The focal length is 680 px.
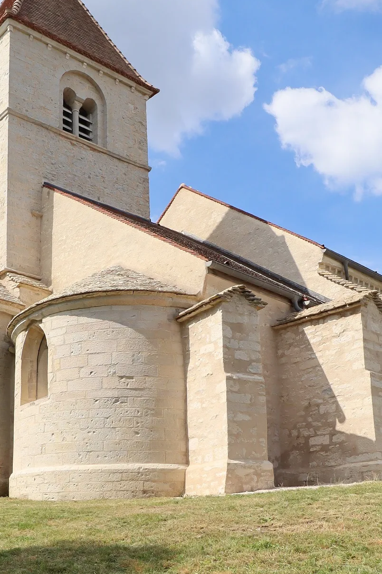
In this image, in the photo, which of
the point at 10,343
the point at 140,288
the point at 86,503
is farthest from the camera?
the point at 10,343

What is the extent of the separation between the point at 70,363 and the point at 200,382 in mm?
3033

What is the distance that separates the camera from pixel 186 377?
49.6 ft

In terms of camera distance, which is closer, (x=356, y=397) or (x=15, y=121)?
(x=356, y=397)

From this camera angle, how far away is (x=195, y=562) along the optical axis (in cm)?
698

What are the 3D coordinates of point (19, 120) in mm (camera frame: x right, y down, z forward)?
(-5489, -5132, 22512)

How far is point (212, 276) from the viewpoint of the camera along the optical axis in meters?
16.1

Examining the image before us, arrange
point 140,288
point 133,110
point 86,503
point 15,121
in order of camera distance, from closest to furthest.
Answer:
point 86,503 < point 140,288 < point 15,121 < point 133,110

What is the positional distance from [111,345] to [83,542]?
707cm

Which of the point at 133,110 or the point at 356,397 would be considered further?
the point at 133,110

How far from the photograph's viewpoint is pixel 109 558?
7.35 metres

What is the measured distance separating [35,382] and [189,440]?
4360 mm

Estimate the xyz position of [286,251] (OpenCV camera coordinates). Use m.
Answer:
(2.98, -1.00, 22.03)

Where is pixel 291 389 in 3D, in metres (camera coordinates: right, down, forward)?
(2.54, 2.61, 17.07)

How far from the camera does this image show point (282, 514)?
9290mm

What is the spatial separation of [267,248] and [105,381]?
9681 mm

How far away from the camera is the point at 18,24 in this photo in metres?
23.5

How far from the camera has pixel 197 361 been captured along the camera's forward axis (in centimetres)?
1494

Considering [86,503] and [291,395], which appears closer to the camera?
[86,503]

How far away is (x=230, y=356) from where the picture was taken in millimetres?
14345

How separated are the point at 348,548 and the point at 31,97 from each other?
19.7m

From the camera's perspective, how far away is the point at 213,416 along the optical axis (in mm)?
14141

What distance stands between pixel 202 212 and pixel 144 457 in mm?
13323
